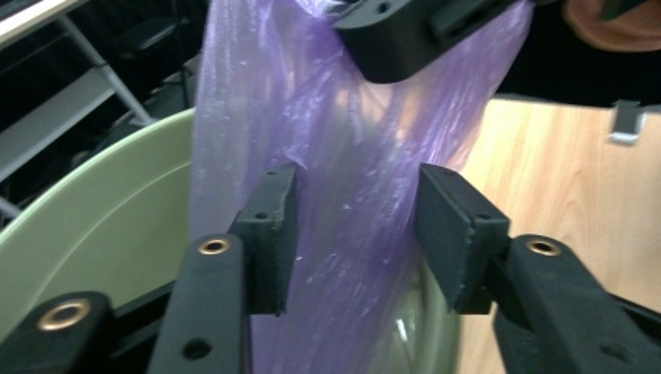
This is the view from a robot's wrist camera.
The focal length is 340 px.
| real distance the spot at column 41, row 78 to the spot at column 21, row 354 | 86.1 inches |
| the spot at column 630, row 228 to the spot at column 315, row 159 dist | 12.4 inches |
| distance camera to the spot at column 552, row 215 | 12.3 inches |
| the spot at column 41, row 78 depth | 65.0 inches |
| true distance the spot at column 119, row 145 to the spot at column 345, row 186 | 6.1 inches |
